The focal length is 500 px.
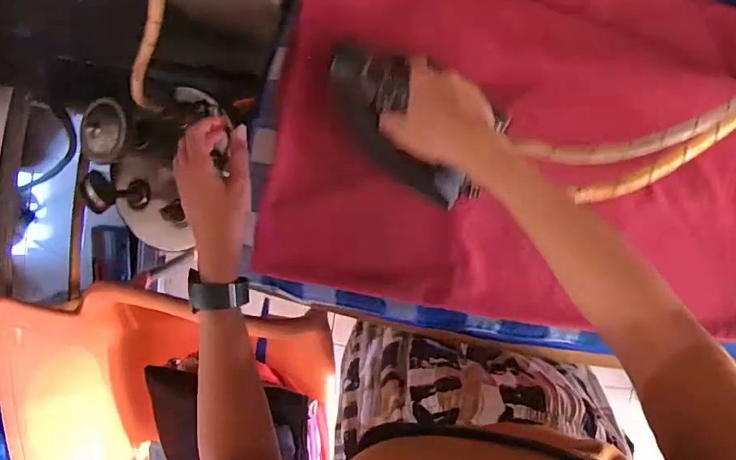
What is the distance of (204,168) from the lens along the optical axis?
0.435m

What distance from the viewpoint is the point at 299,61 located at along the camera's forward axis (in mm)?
552

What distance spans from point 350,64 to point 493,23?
211mm

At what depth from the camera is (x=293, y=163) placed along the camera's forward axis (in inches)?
21.84

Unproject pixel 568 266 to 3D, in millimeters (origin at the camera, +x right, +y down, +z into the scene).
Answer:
(154, 30, 367)

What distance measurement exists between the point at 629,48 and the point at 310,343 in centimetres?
70.2

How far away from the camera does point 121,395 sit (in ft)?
2.853

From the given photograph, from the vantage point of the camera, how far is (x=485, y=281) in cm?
57.0

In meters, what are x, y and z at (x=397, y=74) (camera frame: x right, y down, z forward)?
(0.022, -0.137, 0.434)

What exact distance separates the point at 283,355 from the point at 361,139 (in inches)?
19.43

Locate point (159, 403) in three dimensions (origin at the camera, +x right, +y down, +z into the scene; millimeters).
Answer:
(-396, 304, 816)

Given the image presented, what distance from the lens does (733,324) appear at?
0.534 metres

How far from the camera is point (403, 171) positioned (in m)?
0.534

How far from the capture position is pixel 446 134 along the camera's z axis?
0.400 m

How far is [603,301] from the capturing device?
354 mm
